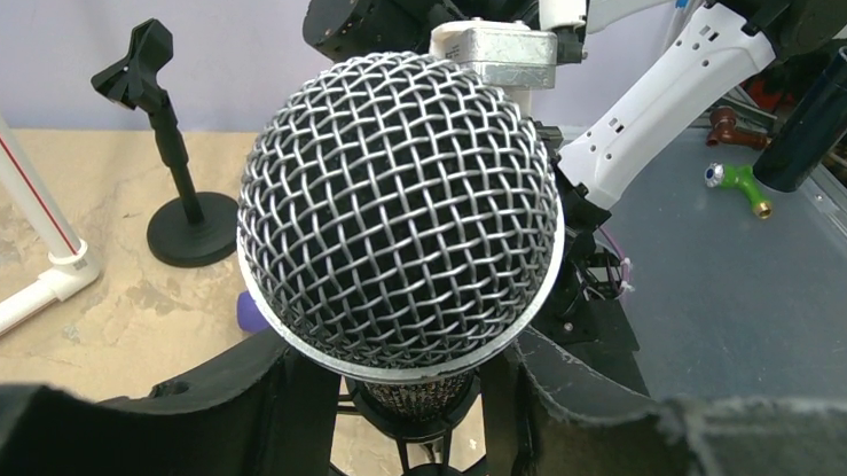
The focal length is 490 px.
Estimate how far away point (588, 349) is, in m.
0.52
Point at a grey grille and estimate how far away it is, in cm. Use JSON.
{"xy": [400, 207], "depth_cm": 7.1}
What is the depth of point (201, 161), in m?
0.67
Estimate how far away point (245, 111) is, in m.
0.73
